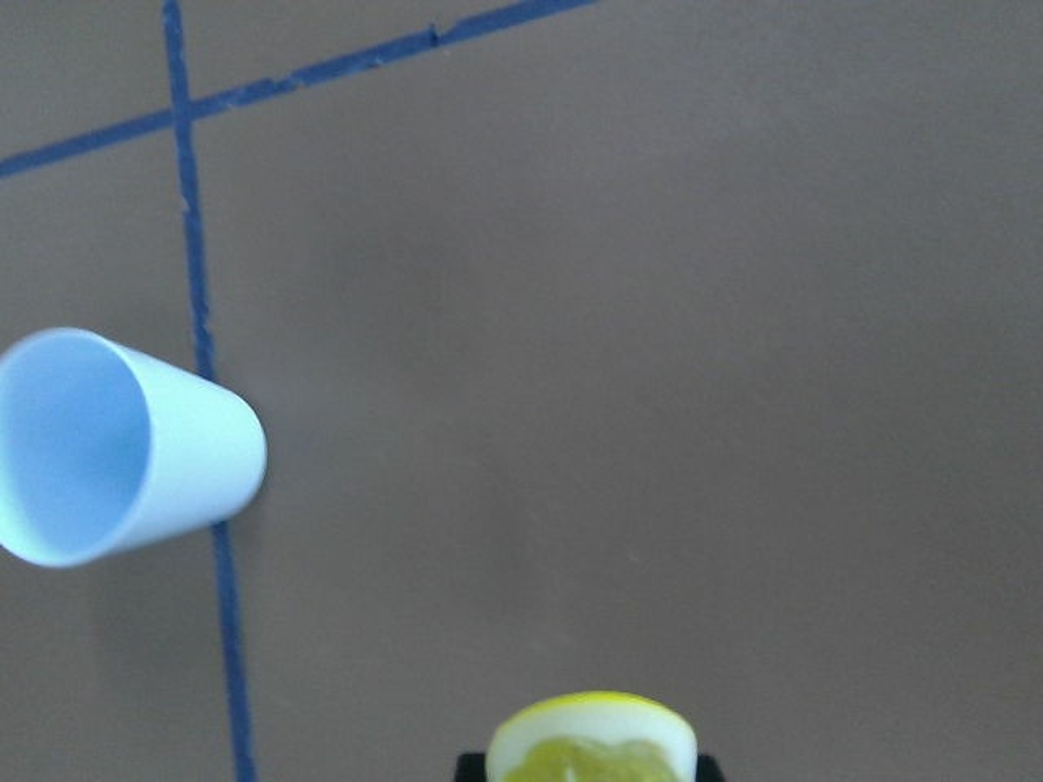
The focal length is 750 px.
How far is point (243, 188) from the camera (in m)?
0.343
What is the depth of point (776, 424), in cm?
27.9
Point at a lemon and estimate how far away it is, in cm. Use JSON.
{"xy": [584, 737], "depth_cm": 12.9}
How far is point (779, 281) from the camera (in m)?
0.285
